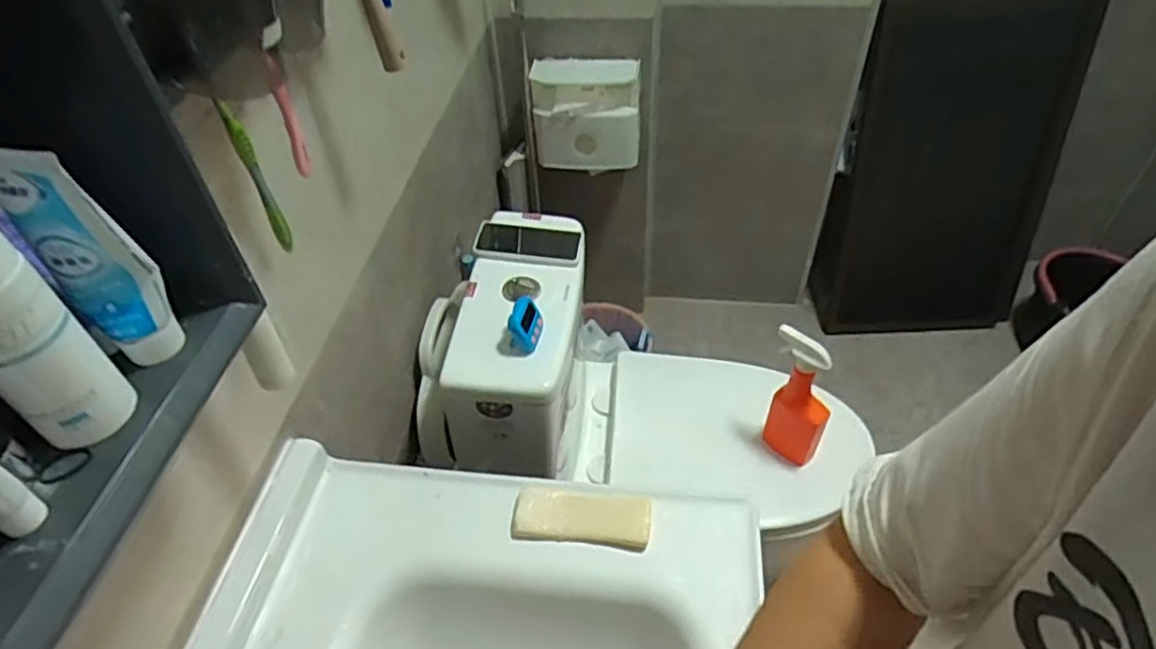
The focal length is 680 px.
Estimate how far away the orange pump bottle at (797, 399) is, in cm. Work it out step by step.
Opposite edges: (810, 337), (790, 464)
Real size ≈ 20.2 cm
Size in pixels = √((810 − 790)² + (464 − 337)²) = 129 px
Distance = focal length × real size / size in pixels = 680 × 20.2 / 129 = 106.5 cm
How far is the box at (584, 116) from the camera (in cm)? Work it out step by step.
Opposite edges: (591, 59), (591, 173)
Real size ≈ 24.0 cm
Size in pixels = 173 − 59 = 114 px
Distance = focal length × real size / size in pixels = 680 × 24.0 / 114 = 143.2 cm
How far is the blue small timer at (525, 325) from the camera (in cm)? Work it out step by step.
Opposite edges: (532, 299), (517, 350)
Real size ≈ 7.0 cm
Size in pixels = √((532 − 517)² + (350 − 299)²) = 53 px
Distance = focal length × real size / size in pixels = 680 × 7.0 / 53 = 89.8 cm
